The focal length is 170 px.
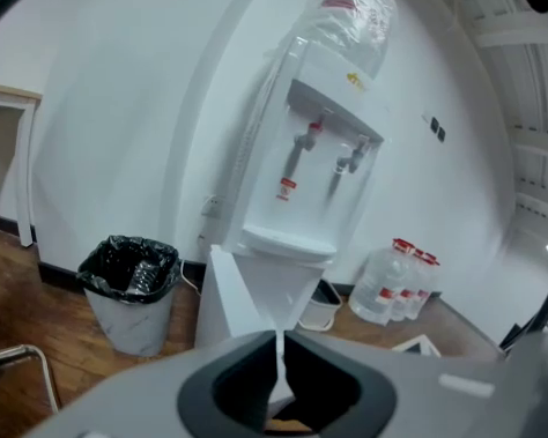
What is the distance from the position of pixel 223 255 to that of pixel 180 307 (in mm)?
463

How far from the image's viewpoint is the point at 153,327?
315 mm

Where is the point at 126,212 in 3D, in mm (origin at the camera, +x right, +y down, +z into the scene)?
(-412, -33, 401)

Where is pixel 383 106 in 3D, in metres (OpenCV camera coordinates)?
(0.237, -0.253, 0.322)

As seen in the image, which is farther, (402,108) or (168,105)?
(402,108)

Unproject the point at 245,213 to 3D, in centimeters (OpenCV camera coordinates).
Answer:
(-5.1, -1.1, 31.4)

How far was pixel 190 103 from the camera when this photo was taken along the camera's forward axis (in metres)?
0.443

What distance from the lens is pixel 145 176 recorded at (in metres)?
0.397

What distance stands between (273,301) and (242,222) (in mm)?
228

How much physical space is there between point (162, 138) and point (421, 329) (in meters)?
1.806

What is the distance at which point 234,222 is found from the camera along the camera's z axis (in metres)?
0.312

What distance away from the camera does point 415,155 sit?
908mm

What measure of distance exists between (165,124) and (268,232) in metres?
0.381

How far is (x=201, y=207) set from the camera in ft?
2.292

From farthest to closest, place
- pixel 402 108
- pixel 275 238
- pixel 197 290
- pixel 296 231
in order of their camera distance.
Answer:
pixel 402 108
pixel 197 290
pixel 296 231
pixel 275 238

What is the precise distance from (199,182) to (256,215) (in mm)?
441

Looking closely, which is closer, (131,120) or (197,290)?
(131,120)

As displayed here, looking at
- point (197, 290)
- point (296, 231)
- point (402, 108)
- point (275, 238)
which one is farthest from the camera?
point (402, 108)

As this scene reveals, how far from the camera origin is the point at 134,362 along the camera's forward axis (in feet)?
0.986

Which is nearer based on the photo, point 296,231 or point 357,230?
point 296,231

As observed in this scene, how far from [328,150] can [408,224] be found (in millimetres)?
1077

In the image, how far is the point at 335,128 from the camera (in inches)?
13.37

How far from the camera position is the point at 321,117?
0.912ft
